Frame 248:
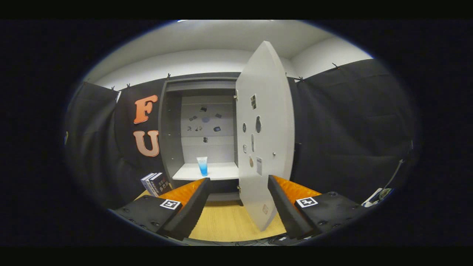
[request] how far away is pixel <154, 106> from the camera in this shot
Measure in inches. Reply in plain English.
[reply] Roughly 36.3 inches from the viewpoint.
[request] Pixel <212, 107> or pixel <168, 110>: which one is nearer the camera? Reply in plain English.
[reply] Pixel <168, 110>, I think.
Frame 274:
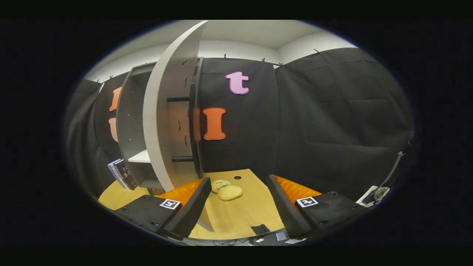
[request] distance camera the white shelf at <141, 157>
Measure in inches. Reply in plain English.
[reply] Somewhere near 19.7 inches.
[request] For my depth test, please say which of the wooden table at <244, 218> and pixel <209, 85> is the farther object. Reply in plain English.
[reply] I think pixel <209, 85>.
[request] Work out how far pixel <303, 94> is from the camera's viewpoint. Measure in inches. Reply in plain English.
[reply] Approximately 36.5 inches.
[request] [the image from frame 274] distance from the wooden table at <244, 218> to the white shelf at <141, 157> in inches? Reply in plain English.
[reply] Just about 26.3 inches.
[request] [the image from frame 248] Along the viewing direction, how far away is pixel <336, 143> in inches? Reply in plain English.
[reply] Estimated at 33.9 inches.
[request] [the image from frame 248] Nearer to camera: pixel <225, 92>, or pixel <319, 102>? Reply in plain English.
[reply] Pixel <225, 92> sits closer.
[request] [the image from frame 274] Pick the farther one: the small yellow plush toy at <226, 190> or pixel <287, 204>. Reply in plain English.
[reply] The small yellow plush toy at <226, 190> is further.
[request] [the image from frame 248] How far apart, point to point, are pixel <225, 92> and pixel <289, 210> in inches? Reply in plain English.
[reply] Roughly 28.6 inches in a straight line.
